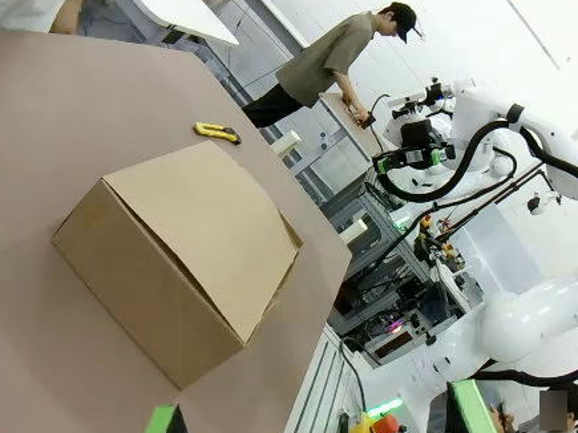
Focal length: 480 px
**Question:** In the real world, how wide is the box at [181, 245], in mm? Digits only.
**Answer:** 177

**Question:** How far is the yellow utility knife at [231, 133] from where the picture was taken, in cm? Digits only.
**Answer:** 87.8

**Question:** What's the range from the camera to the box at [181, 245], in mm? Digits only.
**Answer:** 386

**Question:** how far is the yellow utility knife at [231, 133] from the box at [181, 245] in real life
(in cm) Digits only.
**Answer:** 54.6

